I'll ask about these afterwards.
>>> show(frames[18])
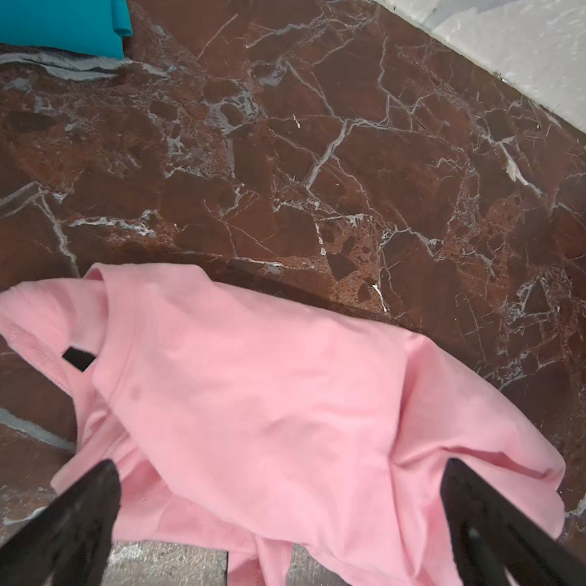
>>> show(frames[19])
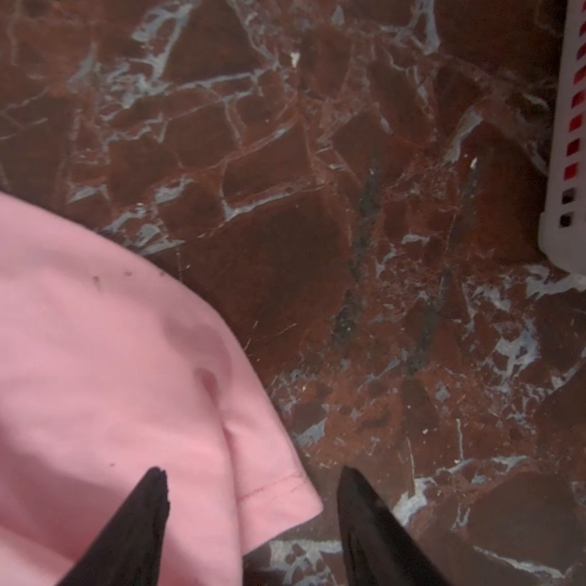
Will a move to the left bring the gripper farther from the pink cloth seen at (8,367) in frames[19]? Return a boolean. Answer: false
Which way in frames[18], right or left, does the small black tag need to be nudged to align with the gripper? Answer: right
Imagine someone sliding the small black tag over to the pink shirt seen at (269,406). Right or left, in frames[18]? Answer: right
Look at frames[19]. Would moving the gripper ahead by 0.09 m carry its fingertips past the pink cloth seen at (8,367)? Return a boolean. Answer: true
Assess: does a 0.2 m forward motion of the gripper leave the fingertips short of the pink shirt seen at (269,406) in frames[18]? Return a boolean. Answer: false
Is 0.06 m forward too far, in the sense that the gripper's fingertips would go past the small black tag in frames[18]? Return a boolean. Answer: false
